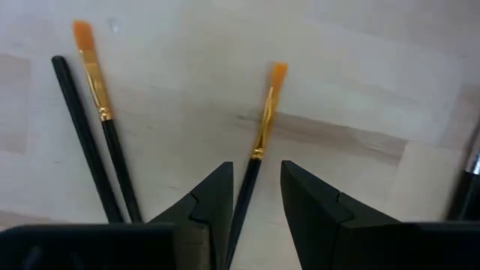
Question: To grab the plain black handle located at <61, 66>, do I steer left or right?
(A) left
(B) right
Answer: (A)

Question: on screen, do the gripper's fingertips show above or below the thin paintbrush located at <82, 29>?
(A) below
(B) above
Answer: (A)

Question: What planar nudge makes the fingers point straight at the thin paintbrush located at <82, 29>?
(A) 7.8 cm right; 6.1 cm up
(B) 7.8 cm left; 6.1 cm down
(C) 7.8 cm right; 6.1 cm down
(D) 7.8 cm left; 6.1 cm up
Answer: (D)

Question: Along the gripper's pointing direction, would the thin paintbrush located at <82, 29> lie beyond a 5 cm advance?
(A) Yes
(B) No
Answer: (B)

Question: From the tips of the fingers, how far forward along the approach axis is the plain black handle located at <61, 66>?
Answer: 1.3 cm.

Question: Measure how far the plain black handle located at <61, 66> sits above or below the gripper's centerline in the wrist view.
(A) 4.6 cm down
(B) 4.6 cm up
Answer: (B)

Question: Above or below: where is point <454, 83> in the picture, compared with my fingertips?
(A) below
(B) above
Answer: (B)

